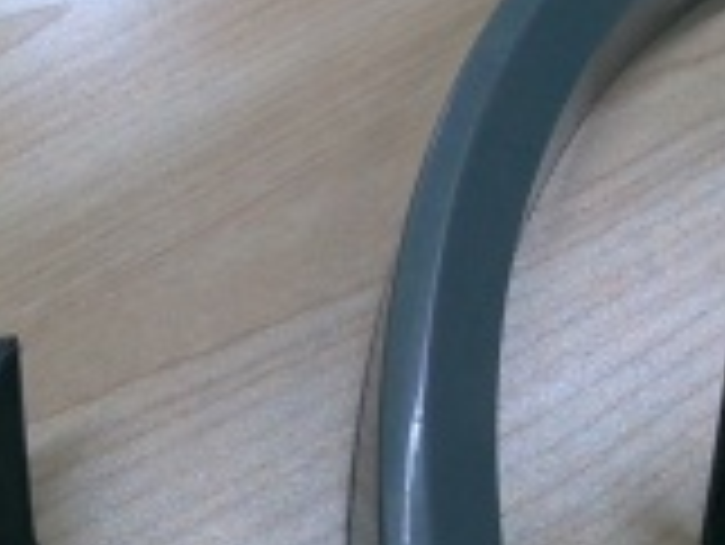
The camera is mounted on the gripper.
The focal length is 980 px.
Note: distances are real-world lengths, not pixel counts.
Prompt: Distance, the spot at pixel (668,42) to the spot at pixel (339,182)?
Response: The distance separating the spot at pixel (668,42) and the spot at pixel (339,182) is roughly 0.055 metres.

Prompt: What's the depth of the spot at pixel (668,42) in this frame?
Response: Seen from the camera, the spot at pixel (668,42) lies at a depth of 0.148 metres.

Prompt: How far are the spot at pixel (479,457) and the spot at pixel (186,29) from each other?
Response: The vector from the spot at pixel (479,457) to the spot at pixel (186,29) has a length of 0.087 metres.

